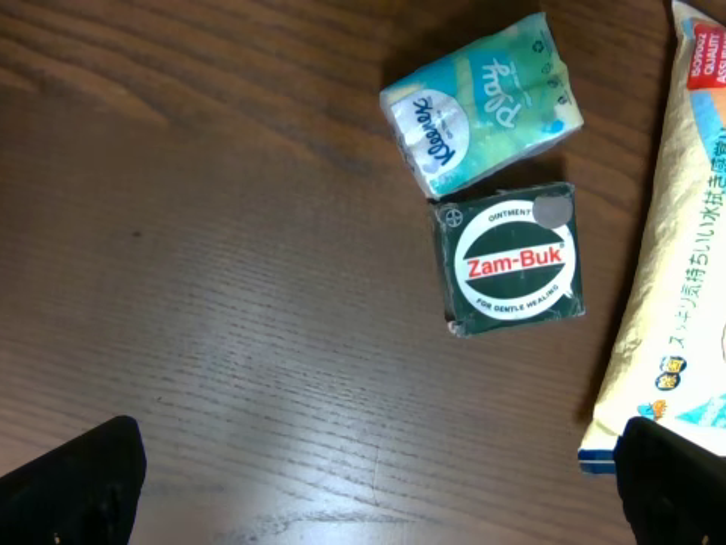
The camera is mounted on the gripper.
the point at (x=676, y=524) distance from viewpoint: 7.4 centimetres
sensor-to-point at (x=289, y=155) distance: 23.7 centimetres
the point at (x=124, y=88) distance from viewpoint: 23.1 centimetres
real distance the point at (x=309, y=289) to the point at (x=192, y=470): 12.0 centimetres
camera range to the point at (x=309, y=289): 25.0 centimetres
the point at (x=192, y=470) z distance from camera: 26.8 centimetres
